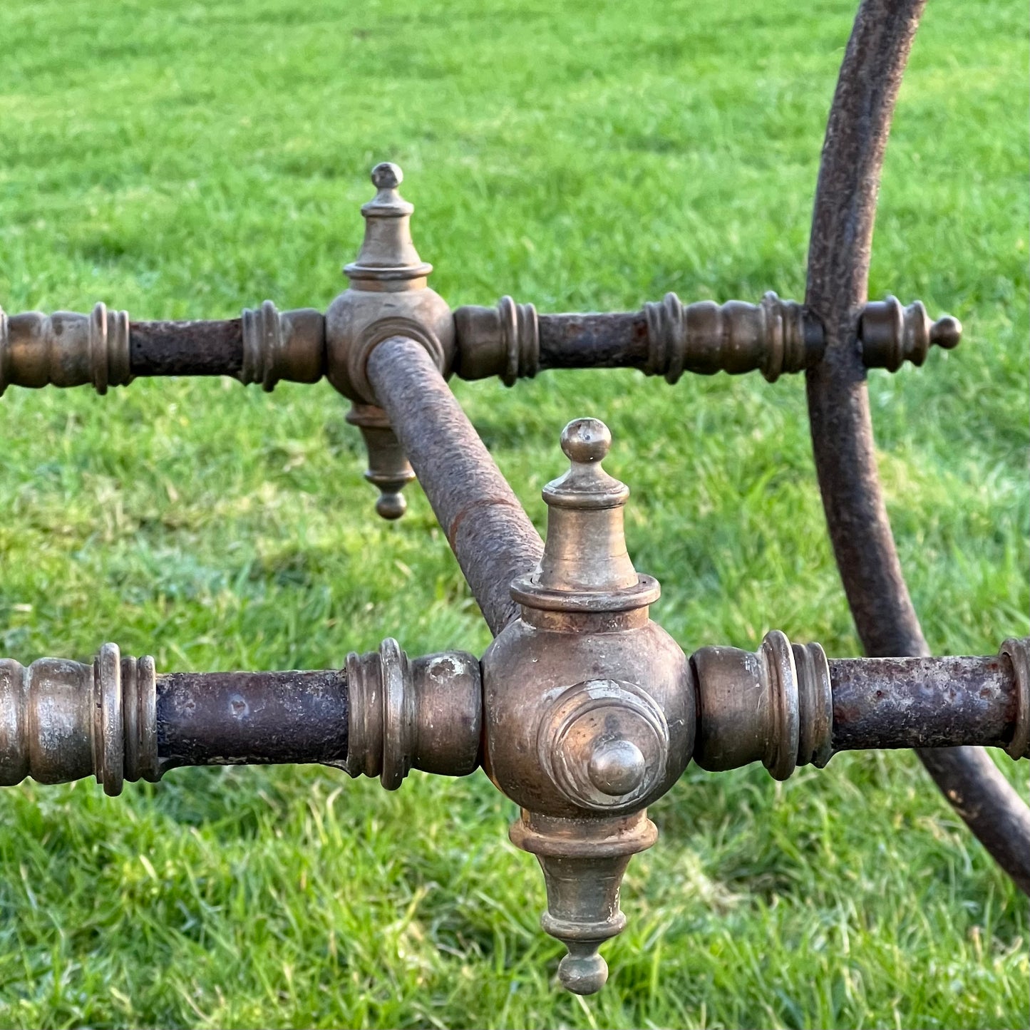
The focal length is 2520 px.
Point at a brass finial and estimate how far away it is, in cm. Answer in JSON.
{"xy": [586, 534], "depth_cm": 67.2}
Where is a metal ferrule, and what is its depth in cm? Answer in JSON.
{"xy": [730, 337], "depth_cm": 109.7}
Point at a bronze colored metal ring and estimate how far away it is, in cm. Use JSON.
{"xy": [781, 705], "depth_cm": 69.1}
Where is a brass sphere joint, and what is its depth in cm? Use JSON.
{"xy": [585, 706], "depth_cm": 66.3}
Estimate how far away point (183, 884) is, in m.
1.31
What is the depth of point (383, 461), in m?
1.27
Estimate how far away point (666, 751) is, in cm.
66.8
